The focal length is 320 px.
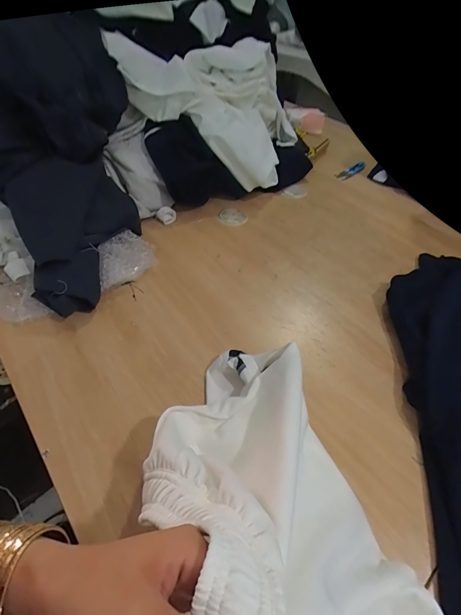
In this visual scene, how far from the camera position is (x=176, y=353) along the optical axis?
18.70 inches

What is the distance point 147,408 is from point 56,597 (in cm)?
25.8

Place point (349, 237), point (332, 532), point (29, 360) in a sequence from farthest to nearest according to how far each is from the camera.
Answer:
point (349, 237)
point (29, 360)
point (332, 532)

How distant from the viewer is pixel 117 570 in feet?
0.530

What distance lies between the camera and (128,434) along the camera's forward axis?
0.391 meters

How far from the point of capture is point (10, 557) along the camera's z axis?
0.609ft

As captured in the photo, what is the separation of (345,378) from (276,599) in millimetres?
329

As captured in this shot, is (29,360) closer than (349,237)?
Yes

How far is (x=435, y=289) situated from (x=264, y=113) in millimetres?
525

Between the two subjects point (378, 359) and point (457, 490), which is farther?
point (378, 359)

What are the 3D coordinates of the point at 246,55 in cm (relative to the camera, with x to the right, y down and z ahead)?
(4.0, -61.2, 77.6)

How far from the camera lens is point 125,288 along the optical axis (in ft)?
1.796

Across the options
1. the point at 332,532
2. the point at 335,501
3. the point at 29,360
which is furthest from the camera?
the point at 29,360

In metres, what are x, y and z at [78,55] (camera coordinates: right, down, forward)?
(-0.288, -0.478, 0.604)

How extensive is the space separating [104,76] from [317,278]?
597mm

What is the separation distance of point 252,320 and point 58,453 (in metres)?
0.317

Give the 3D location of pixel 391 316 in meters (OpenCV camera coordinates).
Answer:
(0.266, 0.015, 0.525)

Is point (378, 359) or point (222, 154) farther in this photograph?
point (222, 154)

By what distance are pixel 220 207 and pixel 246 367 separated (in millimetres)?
429

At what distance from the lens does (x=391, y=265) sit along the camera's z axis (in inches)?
24.49

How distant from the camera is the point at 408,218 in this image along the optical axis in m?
0.741

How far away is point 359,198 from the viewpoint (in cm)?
78.5

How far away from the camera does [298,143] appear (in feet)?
2.775
